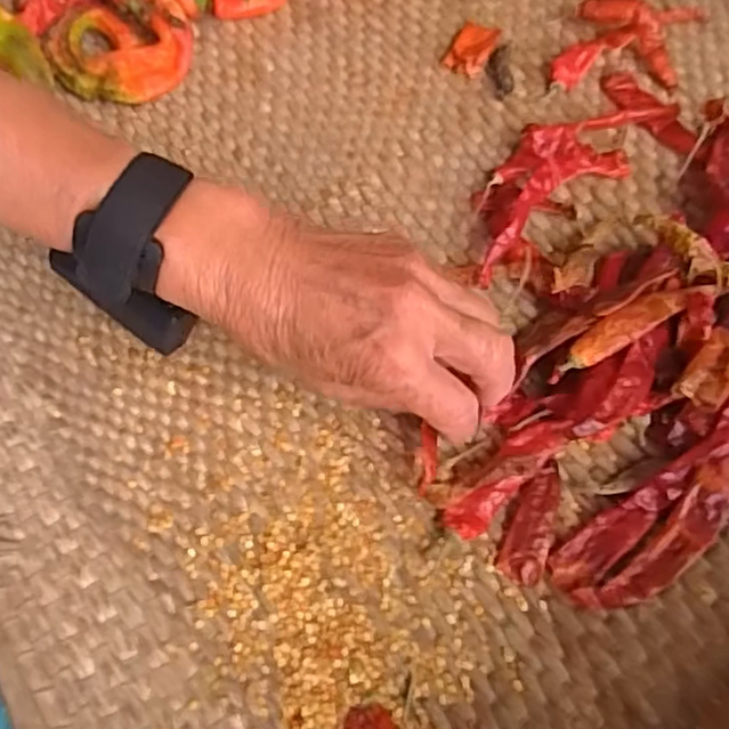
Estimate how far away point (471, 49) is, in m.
0.439
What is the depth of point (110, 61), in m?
0.417
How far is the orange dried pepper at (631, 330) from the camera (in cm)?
33.9
